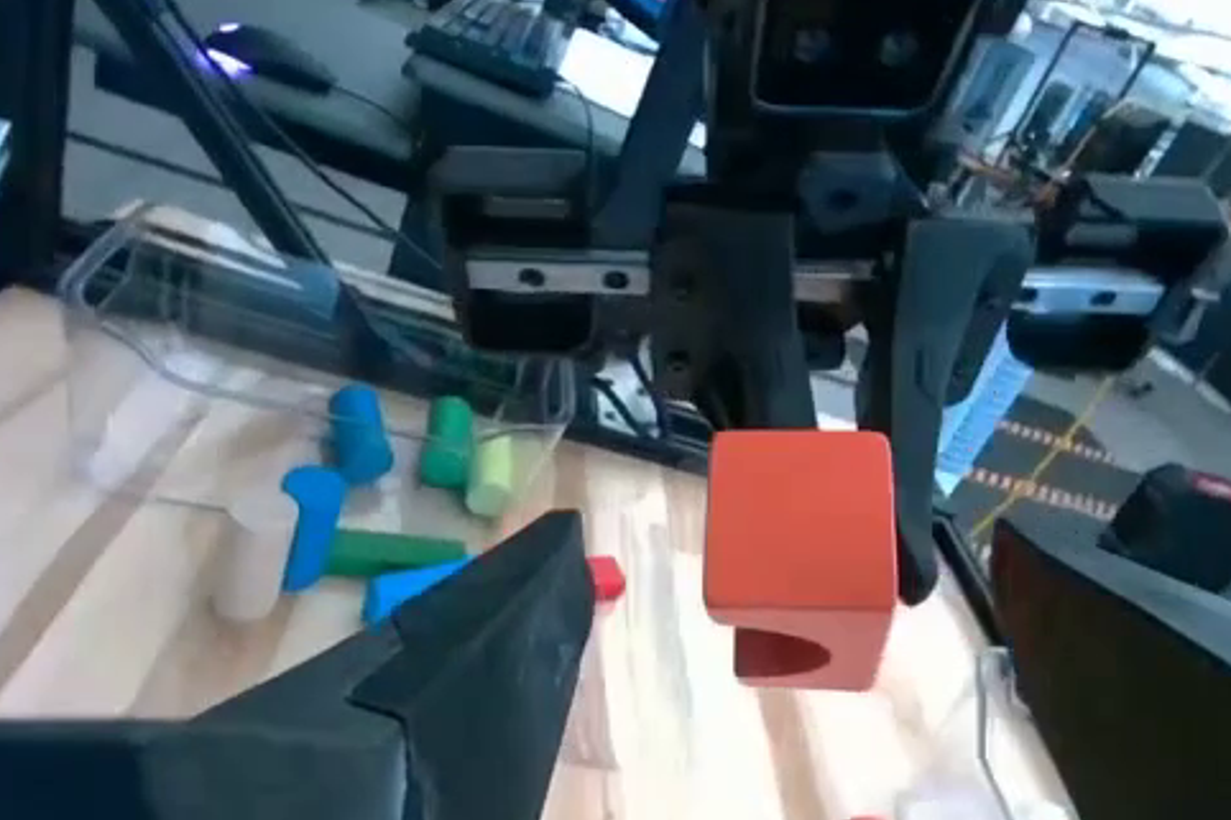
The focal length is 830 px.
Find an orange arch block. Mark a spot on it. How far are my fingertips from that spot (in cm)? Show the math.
Where the fingertips would meet: pixel (800, 548), depth ≈ 10.9 cm
Orange arch block: pixel (800, 481), depth ≈ 13.2 cm
Ahead = object depth - fingertip depth = 13.2 - 10.9 = 2.3 cm
Right of the fingertips ≈ 0.2 cm
Down from the fingertips ≈ -0.7 cm
Total distance = √(ahead² + right² + down²) = √(2.3² + 0.2² + (-0.7)²) = 2.4 cm
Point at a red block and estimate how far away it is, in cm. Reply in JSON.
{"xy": [619, 581], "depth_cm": 51.4}
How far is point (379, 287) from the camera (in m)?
0.644
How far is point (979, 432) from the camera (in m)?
2.162
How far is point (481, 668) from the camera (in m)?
0.070
